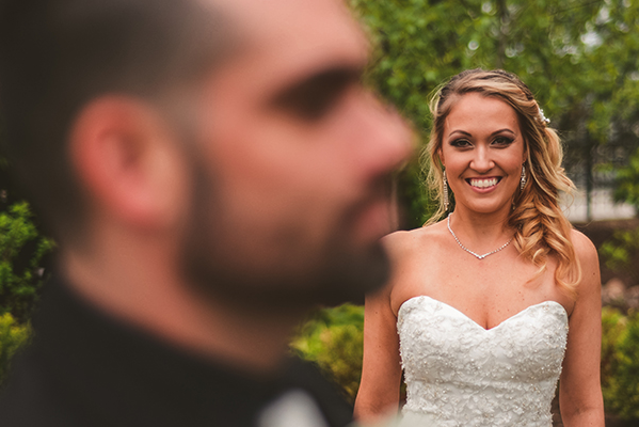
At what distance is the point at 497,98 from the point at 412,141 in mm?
1875

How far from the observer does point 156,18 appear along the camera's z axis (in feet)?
1.97

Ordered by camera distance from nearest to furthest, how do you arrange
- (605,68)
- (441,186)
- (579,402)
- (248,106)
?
1. (248,106)
2. (579,402)
3. (441,186)
4. (605,68)

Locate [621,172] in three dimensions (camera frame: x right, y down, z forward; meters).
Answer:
(2.99, -0.41, 8.53)

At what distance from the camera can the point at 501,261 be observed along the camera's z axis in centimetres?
260

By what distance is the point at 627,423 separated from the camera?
19.3 ft

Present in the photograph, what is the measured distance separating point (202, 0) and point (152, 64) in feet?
0.18

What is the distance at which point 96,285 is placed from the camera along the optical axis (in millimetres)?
614

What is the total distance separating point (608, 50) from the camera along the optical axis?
785 cm

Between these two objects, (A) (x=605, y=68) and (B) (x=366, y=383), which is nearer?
(B) (x=366, y=383)

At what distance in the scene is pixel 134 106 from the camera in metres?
0.59

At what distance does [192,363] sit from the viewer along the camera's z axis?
0.60m

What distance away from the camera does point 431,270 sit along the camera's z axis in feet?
8.62

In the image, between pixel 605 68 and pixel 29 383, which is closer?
pixel 29 383

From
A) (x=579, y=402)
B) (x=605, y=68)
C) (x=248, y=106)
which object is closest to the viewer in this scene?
(x=248, y=106)

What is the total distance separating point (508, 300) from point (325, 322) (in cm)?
400

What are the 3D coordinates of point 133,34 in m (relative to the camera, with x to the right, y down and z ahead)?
(-0.12, -0.12, 0.60)

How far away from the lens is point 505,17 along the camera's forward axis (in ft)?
25.6

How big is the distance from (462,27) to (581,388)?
5.35m

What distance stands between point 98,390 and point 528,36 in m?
7.76

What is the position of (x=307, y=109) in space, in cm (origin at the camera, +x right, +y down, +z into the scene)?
(-1, -7, 60)

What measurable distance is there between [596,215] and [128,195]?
930 inches

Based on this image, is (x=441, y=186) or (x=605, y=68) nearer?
(x=441, y=186)
